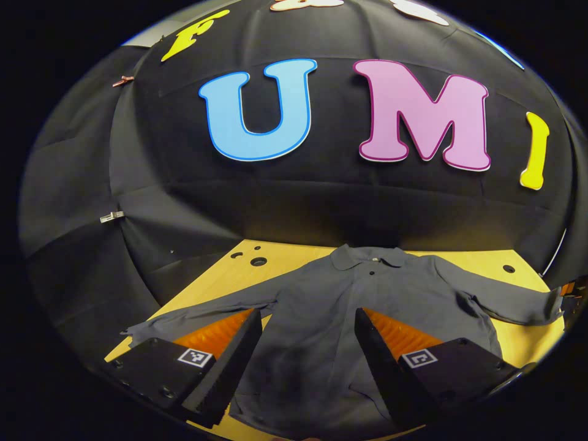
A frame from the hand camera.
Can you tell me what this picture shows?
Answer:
A gripper's two orange-padded fingers reach toward a dark long-sleeved shirt spread on a light wooden table, with colourful letters on a black backdrop behind it.
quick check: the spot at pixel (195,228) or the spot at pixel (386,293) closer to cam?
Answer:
The spot at pixel (386,293).
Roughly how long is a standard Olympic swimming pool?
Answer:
50 metres
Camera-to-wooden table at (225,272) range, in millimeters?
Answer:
Approx. 549 mm.
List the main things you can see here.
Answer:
Shirt, table, gripper fingers, colourful letters, black backdrop, clips
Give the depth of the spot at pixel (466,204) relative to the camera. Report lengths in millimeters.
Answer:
Approx. 383 mm.
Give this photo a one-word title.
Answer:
Laundry
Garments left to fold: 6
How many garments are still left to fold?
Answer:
There are 6 garments left to fold.
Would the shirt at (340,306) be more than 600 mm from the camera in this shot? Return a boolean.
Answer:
False
